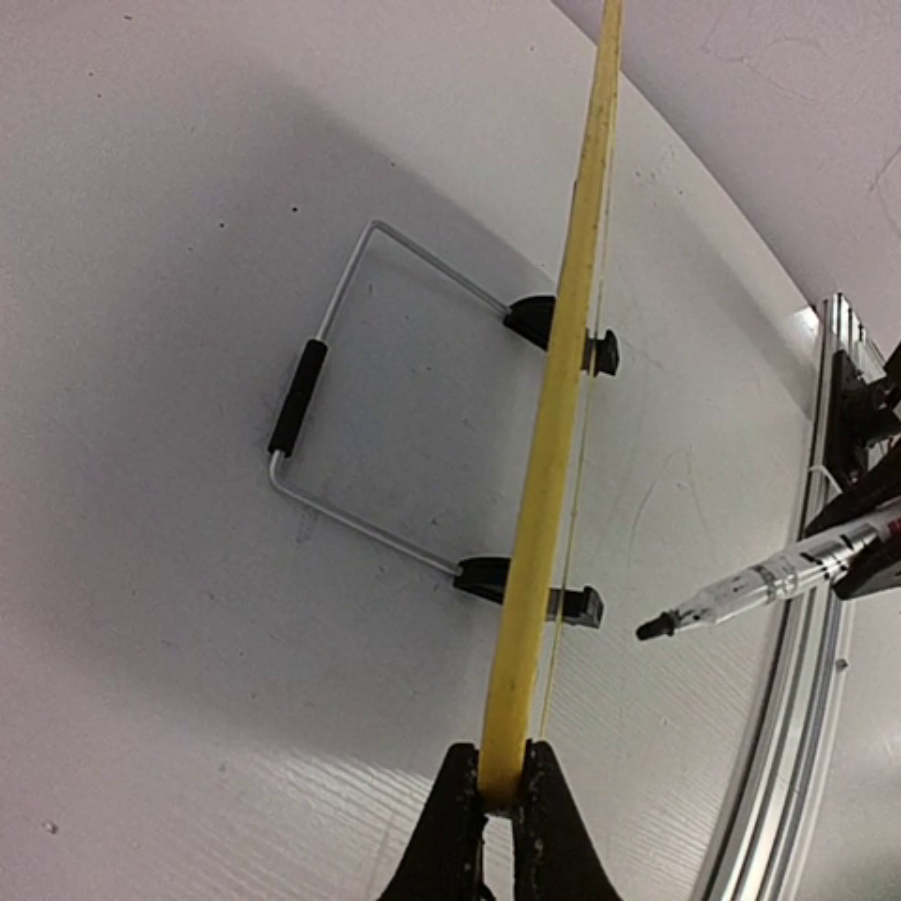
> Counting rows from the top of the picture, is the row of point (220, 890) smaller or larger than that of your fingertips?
larger
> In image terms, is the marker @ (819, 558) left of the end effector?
no
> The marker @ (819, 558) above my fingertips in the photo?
yes
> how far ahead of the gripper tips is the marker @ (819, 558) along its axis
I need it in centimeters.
around 3.5 cm
